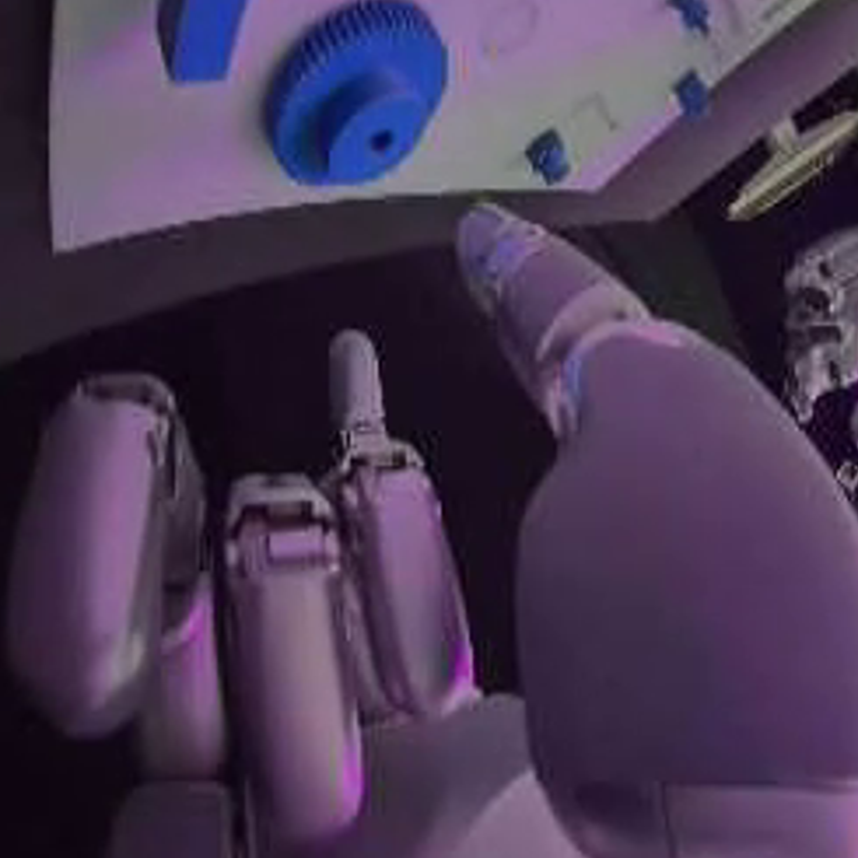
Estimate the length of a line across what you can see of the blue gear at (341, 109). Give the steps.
Real size: about 5.7 cm
Edge pixels: (284, 167), (430, 21)
Apparent size = sqrt((430 - 284)^2 + (167 - 21)^2) = 206 px
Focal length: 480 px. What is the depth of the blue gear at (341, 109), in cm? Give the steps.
Depth = focal length * real size / apparent size = 480 * 5.7 / 206 = 13.3 cm
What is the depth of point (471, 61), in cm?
16.2
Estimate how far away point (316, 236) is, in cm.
22.5
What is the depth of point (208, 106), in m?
0.11
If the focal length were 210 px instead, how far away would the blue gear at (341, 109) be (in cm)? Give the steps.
Depth = focal length * real size / apparent size = 210 * 5.7 / 206 = 5.8 cm
